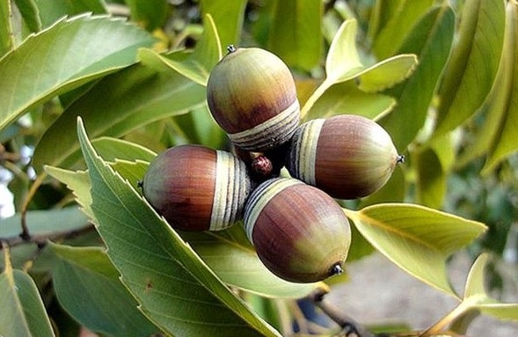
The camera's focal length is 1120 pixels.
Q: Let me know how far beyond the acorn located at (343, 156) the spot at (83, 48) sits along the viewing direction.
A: It's 33 millimetres farther away.
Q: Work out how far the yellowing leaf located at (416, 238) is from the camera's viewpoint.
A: The yellowing leaf located at (416, 238) sits about 211 millimetres away.
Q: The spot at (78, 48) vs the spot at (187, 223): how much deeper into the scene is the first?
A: Roughly 32 millimetres farther from the camera.
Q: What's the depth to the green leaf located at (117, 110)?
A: I'd estimate 225 millimetres.
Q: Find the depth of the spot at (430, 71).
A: Around 239 millimetres.
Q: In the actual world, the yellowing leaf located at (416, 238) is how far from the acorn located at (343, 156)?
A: It comes to 39 millimetres.
